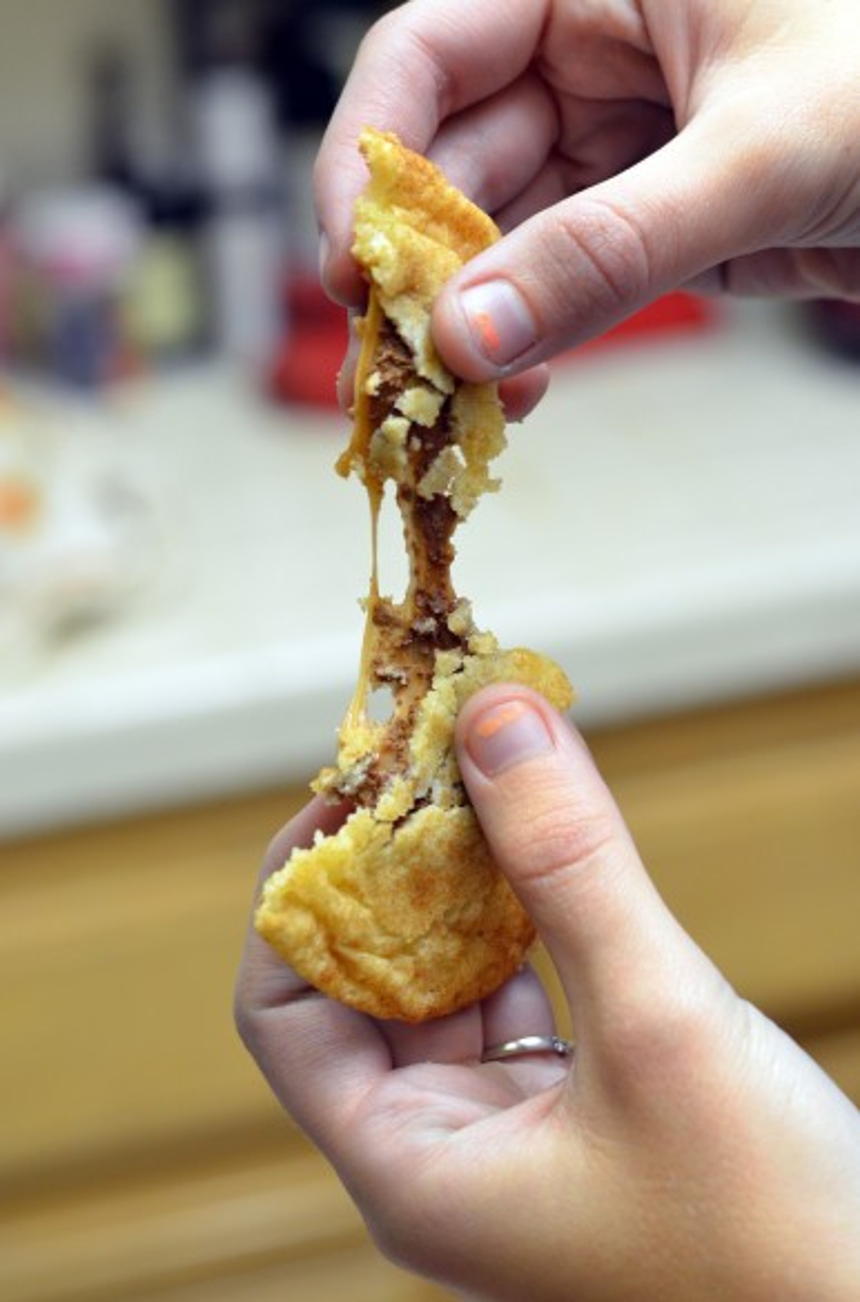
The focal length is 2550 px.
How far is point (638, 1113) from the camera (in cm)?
40.0
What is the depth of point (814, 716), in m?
0.690
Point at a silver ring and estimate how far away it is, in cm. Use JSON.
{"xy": [526, 1048], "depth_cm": 46.7}
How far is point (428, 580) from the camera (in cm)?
44.1
